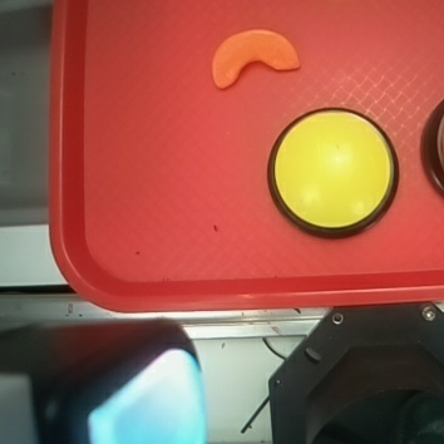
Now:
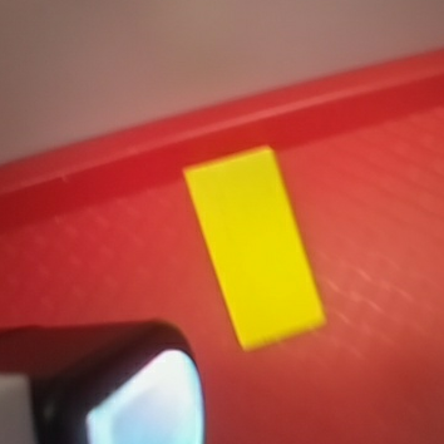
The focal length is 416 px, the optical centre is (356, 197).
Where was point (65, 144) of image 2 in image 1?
out of view
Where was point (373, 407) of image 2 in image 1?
[371, 33]
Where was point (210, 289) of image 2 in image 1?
out of view
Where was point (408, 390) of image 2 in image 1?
[389, 31]
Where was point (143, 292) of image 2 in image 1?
out of view
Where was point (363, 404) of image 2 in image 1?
[367, 30]
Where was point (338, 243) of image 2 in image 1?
out of view
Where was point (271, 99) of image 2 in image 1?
out of view
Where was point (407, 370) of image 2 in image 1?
[391, 23]
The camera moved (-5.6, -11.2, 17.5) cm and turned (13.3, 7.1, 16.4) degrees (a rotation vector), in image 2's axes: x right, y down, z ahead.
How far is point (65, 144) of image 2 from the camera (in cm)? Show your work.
Same point in image 1: out of view, so can't triangulate
Estimated depth ~ 14.7 cm
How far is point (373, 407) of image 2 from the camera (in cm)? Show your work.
Same point in image 1: (371, 33)
Lens distortion: small
Corrected for the turn = (371, 33) rotated by (-13.3, -7.1, -16.4) degrees = (289, 144)
Disparity in y = 144 - 407 = -263 px
Pixels from centre = 144 - 197 = -53 px
Depth = (focal length * move down - pixels from centre * move ahead) / disparity = (416 * (-11.2) - (-53) * 17.5) / (-263) = (-4659.2 - (-927.5)) / (-263) = -3731.7 / (-263) = 14.2 cm
